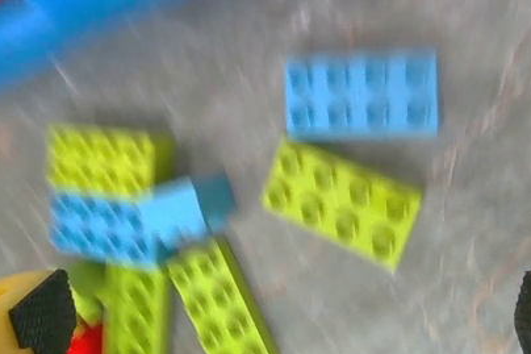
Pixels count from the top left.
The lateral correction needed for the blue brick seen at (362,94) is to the right.
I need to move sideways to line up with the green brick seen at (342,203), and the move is 2.1 centimeters to the right.
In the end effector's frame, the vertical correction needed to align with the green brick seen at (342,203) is 6.0 centimeters down.
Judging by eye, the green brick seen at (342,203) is 21.5 centimeters from the camera.
